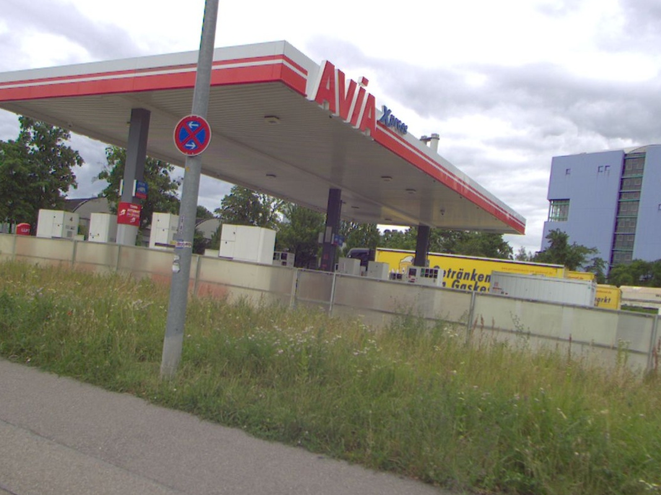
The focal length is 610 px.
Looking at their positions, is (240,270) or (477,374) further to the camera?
(240,270)

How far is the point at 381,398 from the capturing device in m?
5.53

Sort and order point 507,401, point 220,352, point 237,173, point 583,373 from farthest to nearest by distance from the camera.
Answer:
1. point 237,173
2. point 583,373
3. point 220,352
4. point 507,401

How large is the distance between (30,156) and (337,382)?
59.9m

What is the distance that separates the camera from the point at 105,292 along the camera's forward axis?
991 cm

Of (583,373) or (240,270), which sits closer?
(583,373)

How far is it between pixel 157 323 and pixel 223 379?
2252 millimetres

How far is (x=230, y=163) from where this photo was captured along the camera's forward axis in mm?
22816

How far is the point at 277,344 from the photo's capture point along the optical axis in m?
6.30

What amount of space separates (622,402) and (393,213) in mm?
24344

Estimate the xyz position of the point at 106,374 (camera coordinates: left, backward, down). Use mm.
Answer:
(2307, -6084, 1249)

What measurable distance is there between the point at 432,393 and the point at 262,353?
211 centimetres

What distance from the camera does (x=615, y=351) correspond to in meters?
8.73

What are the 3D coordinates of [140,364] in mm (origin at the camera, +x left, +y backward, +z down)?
(2098, -6556, 1238)

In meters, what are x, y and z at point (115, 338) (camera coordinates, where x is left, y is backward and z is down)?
(2.46, -6.80, 1.00)

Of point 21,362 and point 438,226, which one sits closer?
point 21,362

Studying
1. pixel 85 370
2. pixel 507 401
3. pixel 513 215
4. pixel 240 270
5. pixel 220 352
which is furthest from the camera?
pixel 513 215

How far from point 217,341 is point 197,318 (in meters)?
1.62

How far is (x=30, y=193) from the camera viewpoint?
184ft

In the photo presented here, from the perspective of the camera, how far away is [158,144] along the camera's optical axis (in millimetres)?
20905

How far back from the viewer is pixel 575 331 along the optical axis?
9033 mm

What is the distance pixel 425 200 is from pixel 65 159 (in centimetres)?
4620

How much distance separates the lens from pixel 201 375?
5.87m
